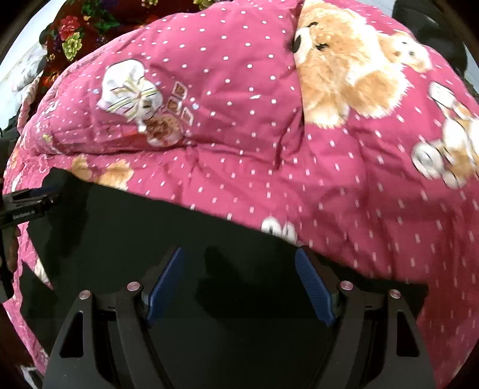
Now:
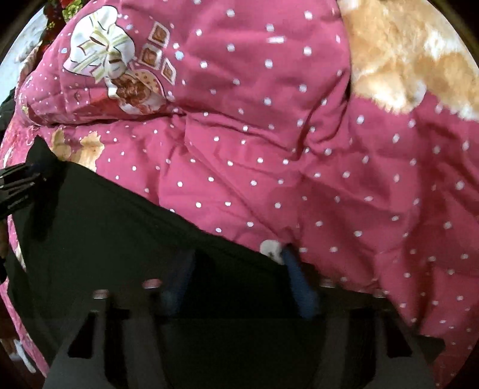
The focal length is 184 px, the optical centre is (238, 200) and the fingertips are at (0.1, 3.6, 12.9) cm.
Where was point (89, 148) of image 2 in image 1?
[117, 173]
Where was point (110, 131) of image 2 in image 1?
[137, 159]
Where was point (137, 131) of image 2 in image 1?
[160, 158]
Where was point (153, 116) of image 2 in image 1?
[171, 147]
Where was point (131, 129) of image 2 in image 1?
[155, 157]
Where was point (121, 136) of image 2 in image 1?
[148, 162]
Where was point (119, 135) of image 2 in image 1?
[146, 162]
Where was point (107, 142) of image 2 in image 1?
[136, 168]
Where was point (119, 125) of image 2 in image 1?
[145, 155]
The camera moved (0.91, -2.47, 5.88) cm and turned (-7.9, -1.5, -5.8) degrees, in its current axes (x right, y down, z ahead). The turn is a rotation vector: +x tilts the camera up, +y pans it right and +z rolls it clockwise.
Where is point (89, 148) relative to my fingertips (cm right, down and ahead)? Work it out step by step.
In image 1: (117, 173)
Lens distortion: too large to triangulate
Depth ~ 13.7 cm
Right of the camera ~ -15.2 cm
Down from the camera ~ -5.3 cm
Offset = (right, down, depth) - fingertips = (-15.2, -5.3, 13.7) - (0.1, 3.6, 12.9) = (-15.3, -8.9, 0.8) cm
Between the fingers? no
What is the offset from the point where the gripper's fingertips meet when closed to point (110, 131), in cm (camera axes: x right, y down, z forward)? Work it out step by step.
In image 1: (137, 159)
Lens distortion: too large to triangulate
Depth ~ 13.7 cm
Right of the camera ~ -12.4 cm
Down from the camera ~ -6.7 cm
Offset = (right, down, depth) - fingertips = (-12.4, -6.7, 13.7) - (0.1, 3.6, 12.9) = (-12.5, -10.3, 0.8) cm
Between the fingers? no
